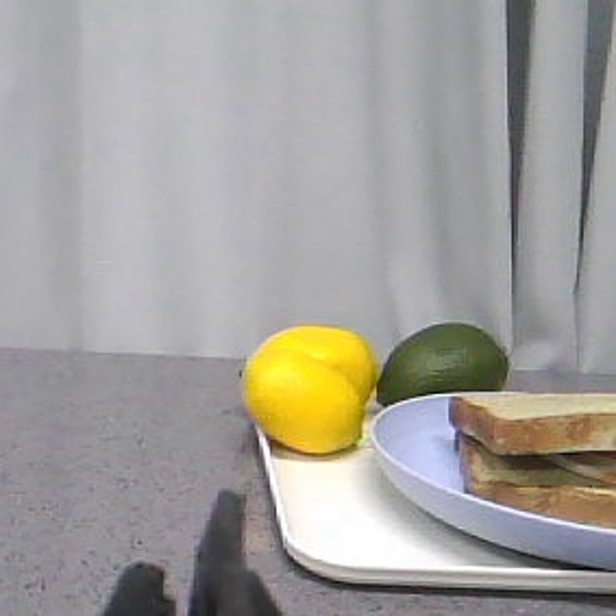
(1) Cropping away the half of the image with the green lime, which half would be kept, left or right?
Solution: left
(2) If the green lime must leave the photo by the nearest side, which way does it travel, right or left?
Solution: right
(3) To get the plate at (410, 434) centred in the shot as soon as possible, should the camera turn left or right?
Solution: right
